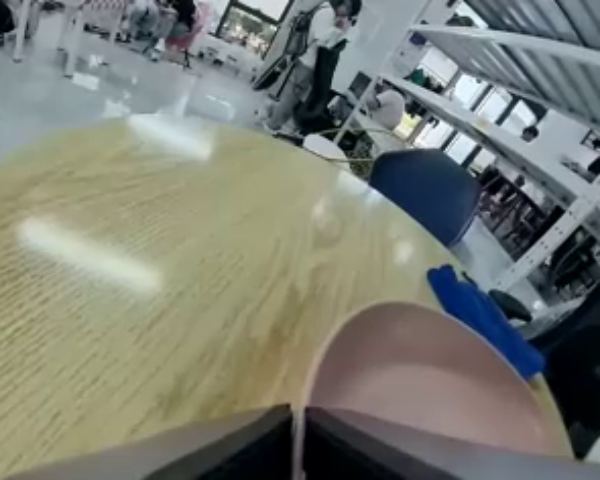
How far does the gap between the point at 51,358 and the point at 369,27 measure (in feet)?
18.927

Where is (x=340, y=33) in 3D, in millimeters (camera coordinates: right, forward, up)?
(333, 2246, 1679)

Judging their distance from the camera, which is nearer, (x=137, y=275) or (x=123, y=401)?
(x=123, y=401)

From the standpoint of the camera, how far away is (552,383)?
82.3cm

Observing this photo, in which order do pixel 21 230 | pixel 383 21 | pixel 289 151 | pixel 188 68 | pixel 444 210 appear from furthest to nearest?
pixel 383 21 > pixel 188 68 > pixel 444 210 > pixel 289 151 > pixel 21 230

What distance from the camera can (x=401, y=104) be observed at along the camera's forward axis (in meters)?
2.948

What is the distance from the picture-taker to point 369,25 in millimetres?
4463

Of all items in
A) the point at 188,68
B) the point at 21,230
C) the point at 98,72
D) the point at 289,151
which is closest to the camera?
the point at 21,230

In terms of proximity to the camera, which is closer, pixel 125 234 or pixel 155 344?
pixel 155 344

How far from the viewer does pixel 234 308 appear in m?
0.175

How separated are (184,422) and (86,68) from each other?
10.796 feet

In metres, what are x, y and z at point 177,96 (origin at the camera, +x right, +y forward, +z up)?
(-1.184, 2.762, 1.419)

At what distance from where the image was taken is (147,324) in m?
0.138

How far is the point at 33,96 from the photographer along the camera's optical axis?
61.39 inches

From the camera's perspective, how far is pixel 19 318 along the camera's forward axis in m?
0.103

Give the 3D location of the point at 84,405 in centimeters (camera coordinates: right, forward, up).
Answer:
(-8.5, 9.7, -6.5)

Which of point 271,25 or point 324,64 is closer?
point 324,64

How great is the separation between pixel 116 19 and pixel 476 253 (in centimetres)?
323.8

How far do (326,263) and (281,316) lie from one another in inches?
3.31

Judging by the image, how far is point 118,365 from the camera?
0.382 ft

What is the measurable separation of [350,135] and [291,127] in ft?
2.563

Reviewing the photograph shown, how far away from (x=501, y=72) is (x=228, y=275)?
2217mm

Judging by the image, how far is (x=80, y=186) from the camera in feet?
0.579
